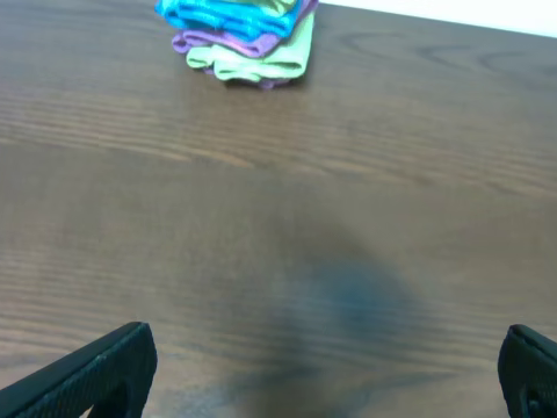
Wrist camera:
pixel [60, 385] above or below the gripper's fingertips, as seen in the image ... below
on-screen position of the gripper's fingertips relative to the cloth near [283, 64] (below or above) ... below
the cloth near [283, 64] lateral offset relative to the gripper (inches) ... 1.7 left
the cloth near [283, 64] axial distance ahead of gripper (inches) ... 13.9
